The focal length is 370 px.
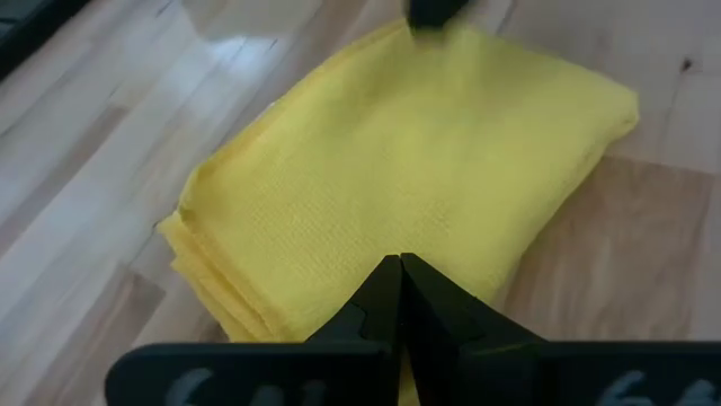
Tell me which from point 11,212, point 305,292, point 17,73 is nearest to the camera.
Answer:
point 305,292

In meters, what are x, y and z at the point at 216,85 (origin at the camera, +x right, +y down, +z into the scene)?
(-0.095, -0.079, 0.234)

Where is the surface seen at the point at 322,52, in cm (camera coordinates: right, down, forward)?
(-2.4, -9.2, 21.6)

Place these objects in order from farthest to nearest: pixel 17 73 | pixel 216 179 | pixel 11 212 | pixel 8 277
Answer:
1. pixel 17 73
2. pixel 11 212
3. pixel 8 277
4. pixel 216 179

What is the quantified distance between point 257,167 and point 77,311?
122 millimetres

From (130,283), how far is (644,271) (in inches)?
8.10

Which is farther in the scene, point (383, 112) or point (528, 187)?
point (383, 112)

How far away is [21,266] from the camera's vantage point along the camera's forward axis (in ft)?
0.663

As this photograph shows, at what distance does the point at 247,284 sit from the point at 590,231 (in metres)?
0.114

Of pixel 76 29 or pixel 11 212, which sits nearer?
pixel 11 212

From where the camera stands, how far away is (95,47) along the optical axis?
0.327m

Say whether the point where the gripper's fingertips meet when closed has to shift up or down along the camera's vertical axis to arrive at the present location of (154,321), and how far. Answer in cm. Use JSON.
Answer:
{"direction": "down", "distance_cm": 3.0}

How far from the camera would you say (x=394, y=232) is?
0.117m

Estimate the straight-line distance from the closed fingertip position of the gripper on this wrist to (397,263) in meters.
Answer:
0.013

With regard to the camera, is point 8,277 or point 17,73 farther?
point 17,73

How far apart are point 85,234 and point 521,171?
223 millimetres

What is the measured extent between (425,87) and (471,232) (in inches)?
2.53

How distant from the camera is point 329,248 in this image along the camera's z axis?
117 mm

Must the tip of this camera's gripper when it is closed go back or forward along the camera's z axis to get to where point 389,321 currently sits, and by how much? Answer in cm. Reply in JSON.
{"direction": "back", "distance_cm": 4.5}

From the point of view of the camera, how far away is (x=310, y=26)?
235 mm

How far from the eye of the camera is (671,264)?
0.108 metres

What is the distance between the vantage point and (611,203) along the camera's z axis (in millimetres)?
122

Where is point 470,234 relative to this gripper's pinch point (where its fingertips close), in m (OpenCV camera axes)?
(0.023, -0.011, 0.004)

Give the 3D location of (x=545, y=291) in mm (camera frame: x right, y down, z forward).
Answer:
(58, 27, 115)

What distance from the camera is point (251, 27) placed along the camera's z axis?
10.15 inches

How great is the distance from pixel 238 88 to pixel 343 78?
0.104m

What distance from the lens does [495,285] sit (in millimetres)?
110
